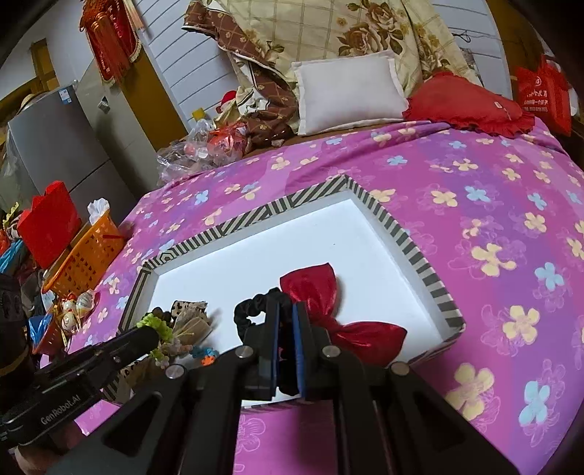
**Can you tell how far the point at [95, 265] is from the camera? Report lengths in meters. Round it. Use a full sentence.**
From the viewpoint of this photo, the point at [95, 265] is 0.46 m away.

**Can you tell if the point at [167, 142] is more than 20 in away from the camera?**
yes

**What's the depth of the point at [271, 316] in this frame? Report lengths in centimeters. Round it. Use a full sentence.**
From the viewpoint of this photo, the point at [271, 316] is 10 cm away.

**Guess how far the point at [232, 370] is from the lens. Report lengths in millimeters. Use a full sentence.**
The point at [232, 370] lies at roughly 67 mm from the camera.

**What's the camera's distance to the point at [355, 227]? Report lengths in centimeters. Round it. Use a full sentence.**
The point at [355, 227] lies at roughly 24 cm from the camera.

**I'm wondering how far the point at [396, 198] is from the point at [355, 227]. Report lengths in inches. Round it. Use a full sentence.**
In the real scene, the point at [355, 227] and the point at [396, 198] are separated by 3 in, point to point.

